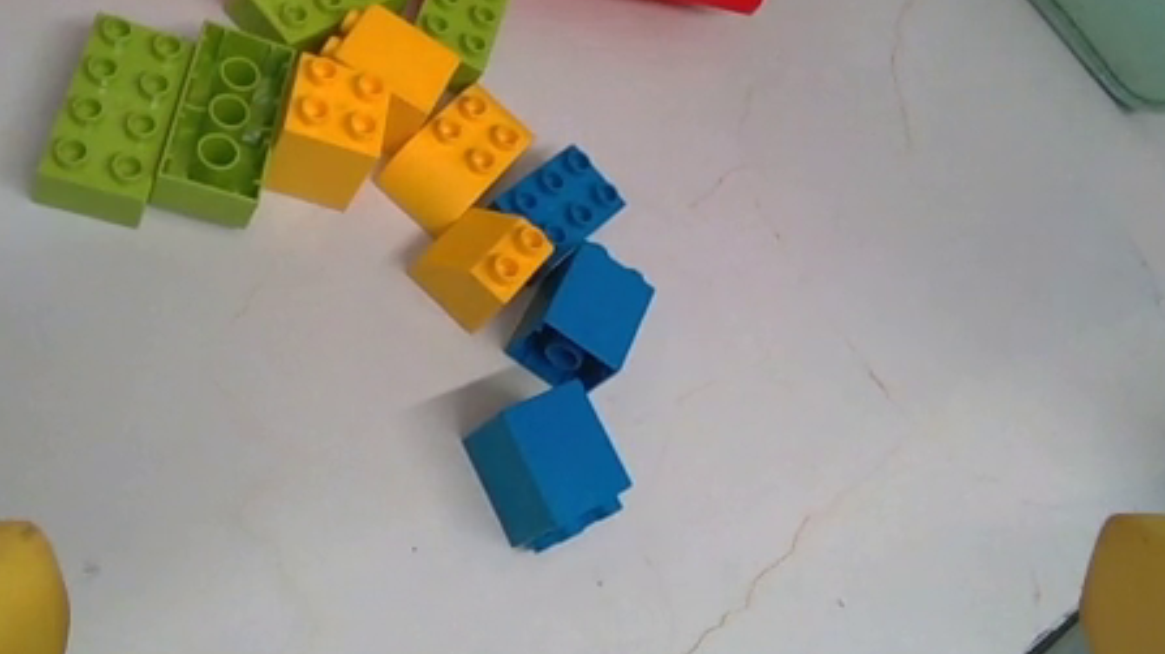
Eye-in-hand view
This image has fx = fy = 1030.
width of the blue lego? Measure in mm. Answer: 43
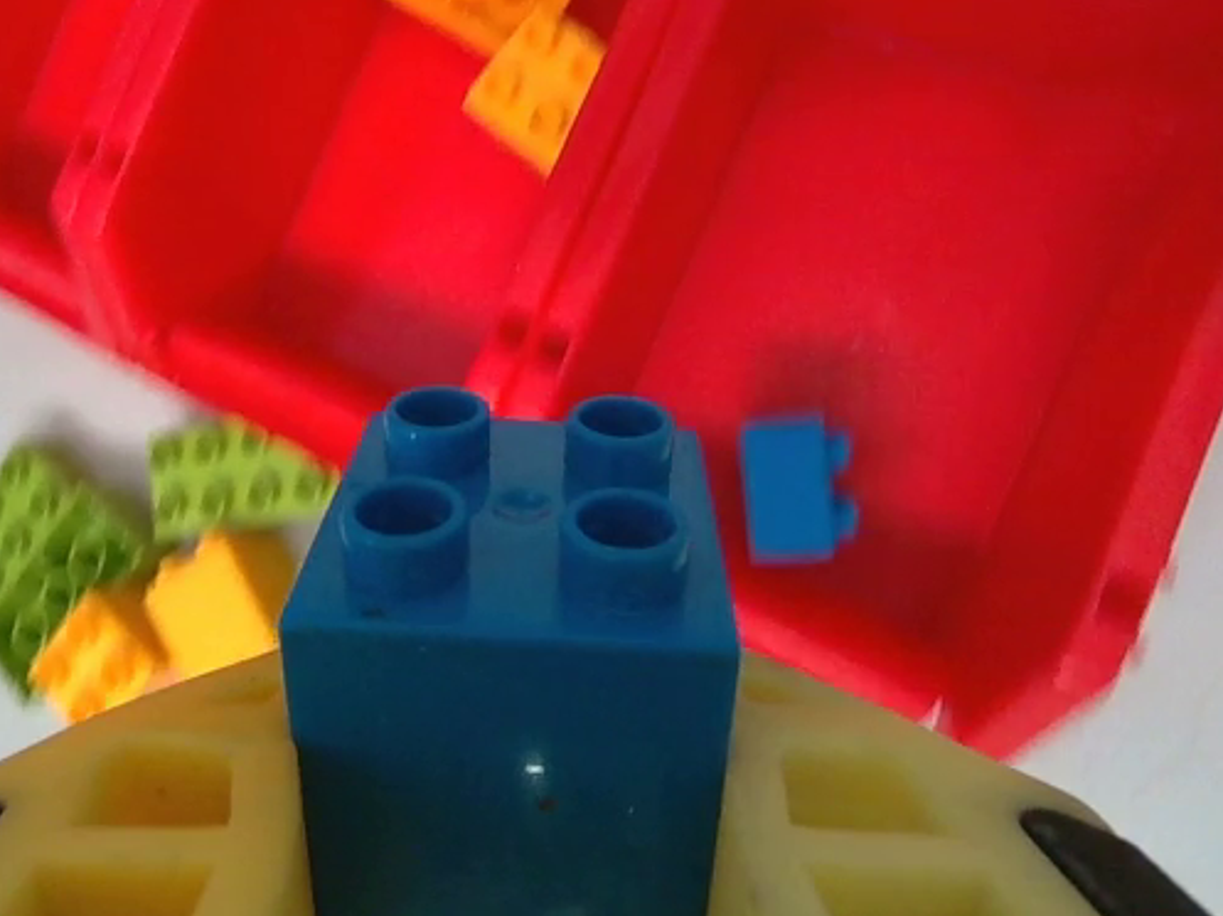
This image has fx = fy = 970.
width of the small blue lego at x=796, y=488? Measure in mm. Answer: 22
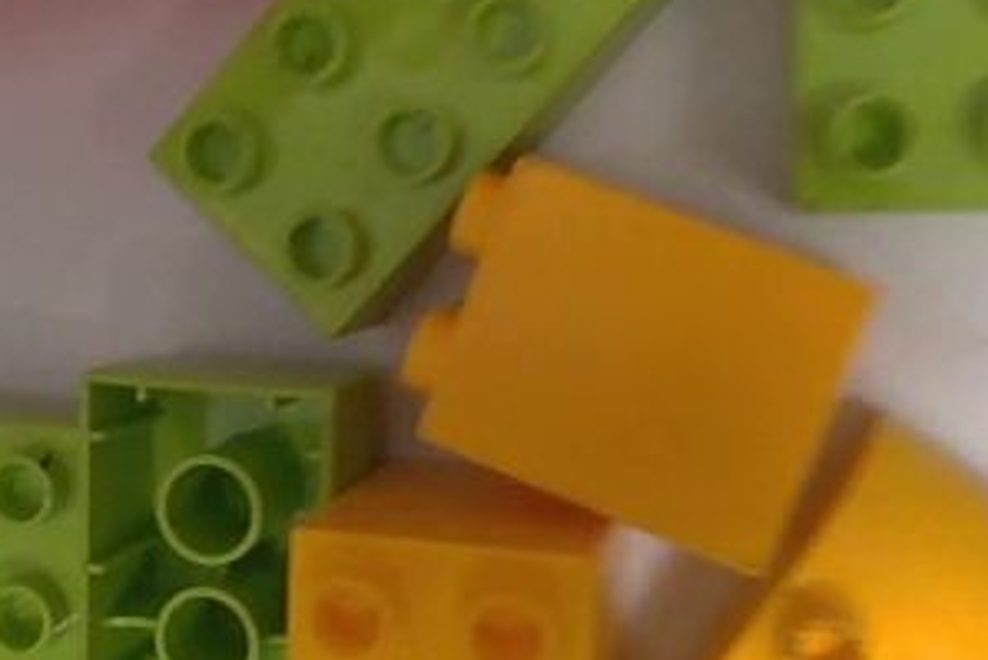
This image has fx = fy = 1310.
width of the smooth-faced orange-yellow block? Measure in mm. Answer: 39
